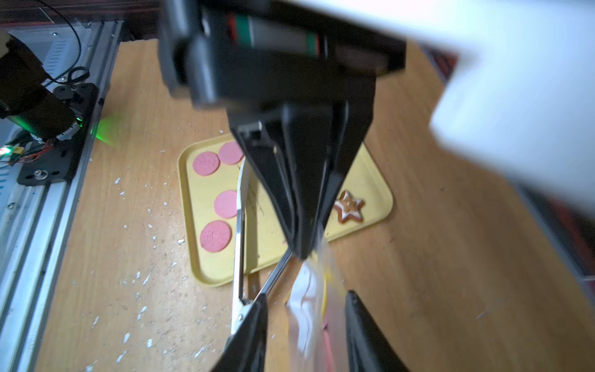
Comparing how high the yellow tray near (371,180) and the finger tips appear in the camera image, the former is higher.
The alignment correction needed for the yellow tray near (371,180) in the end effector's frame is 11.4 cm right and 6.3 cm down.
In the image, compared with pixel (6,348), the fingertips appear higher.
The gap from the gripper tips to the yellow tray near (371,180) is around 28.5 cm.
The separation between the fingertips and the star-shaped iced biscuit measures 23.5 cm.
